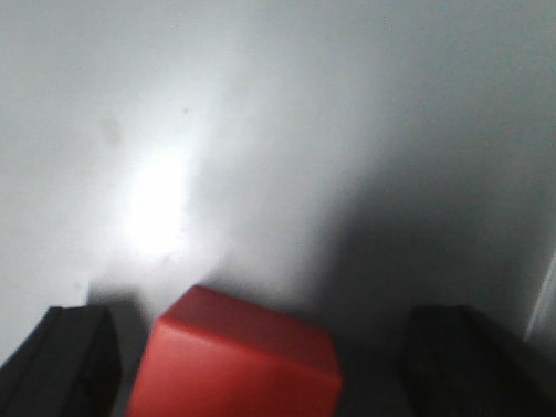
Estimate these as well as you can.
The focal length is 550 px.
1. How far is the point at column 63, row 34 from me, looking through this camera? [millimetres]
125mm
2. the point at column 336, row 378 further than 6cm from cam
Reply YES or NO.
YES
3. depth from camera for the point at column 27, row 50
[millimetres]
126mm
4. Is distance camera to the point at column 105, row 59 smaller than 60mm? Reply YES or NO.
NO
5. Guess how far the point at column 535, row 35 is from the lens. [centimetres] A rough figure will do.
13cm
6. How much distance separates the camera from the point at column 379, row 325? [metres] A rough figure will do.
0.13m
